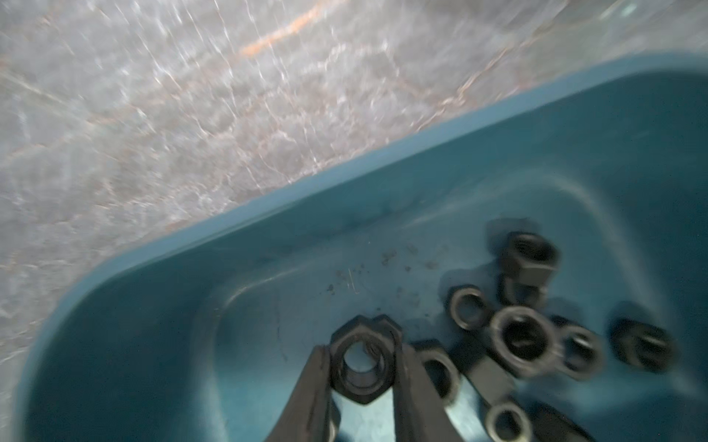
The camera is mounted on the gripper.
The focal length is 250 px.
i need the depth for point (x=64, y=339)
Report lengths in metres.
Roughly 0.078 metres.
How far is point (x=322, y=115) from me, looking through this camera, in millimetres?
It's 147 millimetres away.
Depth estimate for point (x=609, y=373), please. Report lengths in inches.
About 4.5 inches.
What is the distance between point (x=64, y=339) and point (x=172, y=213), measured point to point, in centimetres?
~8.4 centimetres
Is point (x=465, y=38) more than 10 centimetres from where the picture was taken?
yes
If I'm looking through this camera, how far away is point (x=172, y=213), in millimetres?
It's 150 millimetres away.
